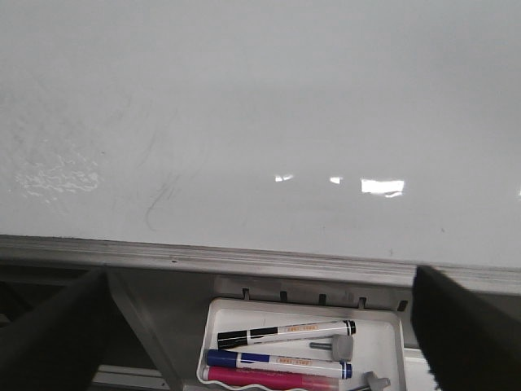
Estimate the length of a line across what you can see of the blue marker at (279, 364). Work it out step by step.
True span ~ 14.0 cm
Endpoints: (206, 357), (351, 371)
Span in the image = sqrt((351 - 206)**2 + (371 - 357)**2) = 146 px
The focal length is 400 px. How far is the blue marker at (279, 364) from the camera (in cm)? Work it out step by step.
Depth = focal length * true span / span in the image = 400 * 14.0 / 146 = 38.4 cm
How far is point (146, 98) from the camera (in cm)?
29.5
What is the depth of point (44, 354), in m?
0.083
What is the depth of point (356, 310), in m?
0.409
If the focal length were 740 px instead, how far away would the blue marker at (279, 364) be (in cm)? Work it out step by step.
Depth = focal length * true span / span in the image = 740 * 14.0 / 146 = 71.0 cm
